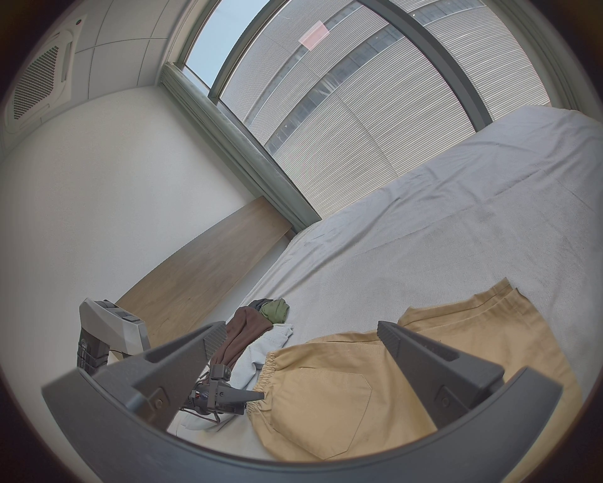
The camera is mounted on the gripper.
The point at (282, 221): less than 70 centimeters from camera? No.
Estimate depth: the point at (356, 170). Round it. 108 centimeters.
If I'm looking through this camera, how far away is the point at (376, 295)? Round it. 31 centimeters.
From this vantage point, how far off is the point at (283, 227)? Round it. 139 centimeters.
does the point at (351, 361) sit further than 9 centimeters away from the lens Yes.
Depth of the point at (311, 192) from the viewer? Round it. 133 centimeters.
